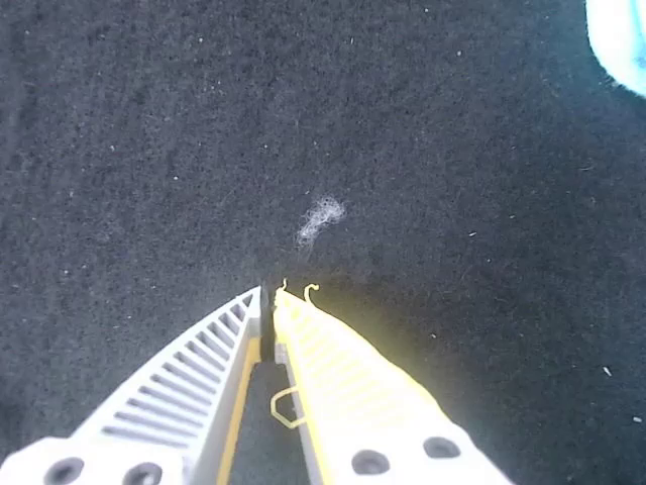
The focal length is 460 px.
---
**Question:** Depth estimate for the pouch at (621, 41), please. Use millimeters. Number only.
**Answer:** 156

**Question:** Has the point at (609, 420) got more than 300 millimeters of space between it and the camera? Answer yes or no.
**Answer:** No.

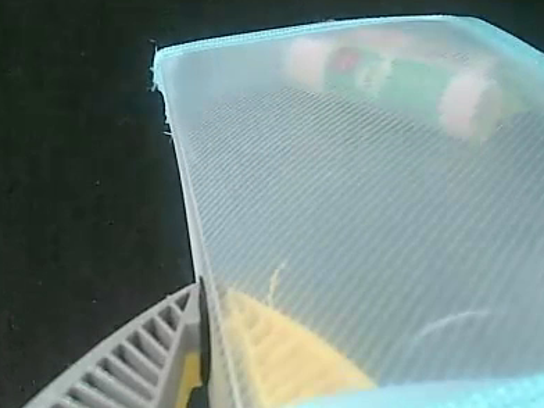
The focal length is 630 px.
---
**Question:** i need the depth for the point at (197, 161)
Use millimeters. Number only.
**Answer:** 215

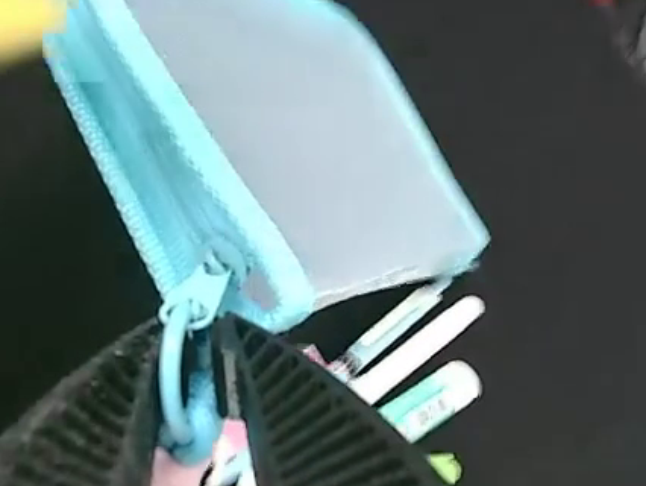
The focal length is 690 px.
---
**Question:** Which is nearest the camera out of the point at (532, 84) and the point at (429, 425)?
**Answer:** point at (429, 425)

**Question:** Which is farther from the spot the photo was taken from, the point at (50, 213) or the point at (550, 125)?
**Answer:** point at (550, 125)

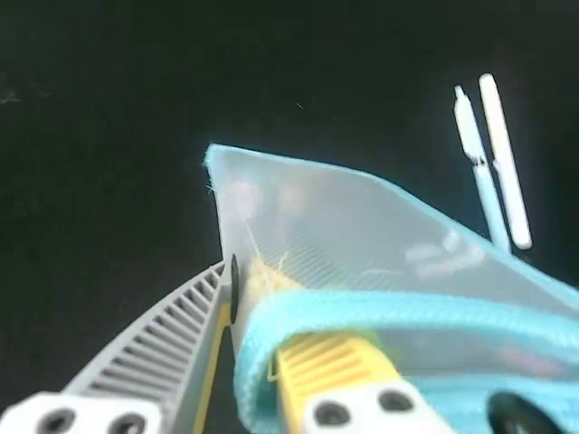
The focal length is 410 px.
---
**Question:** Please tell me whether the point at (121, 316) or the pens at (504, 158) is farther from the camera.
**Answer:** pens at (504, 158)

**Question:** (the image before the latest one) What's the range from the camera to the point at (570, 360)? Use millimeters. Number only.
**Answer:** 372

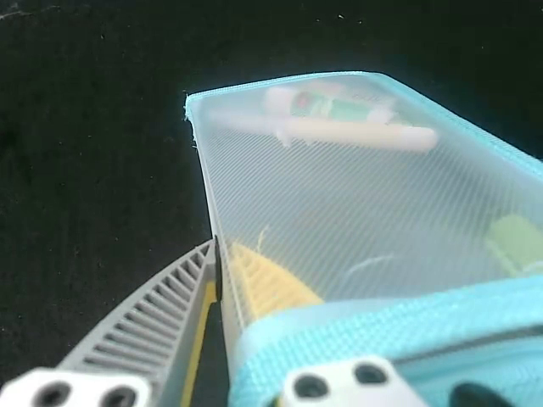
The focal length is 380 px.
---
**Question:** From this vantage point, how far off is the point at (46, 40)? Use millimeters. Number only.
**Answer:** 231

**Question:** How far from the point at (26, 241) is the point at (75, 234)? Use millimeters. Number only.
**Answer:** 30

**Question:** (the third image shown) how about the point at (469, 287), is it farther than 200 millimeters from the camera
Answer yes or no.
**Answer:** Yes.

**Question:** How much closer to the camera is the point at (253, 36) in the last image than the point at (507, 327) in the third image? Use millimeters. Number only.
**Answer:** 123

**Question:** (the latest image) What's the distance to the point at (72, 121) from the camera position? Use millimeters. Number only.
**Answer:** 231

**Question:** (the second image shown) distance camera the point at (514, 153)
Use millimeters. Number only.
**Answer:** 209

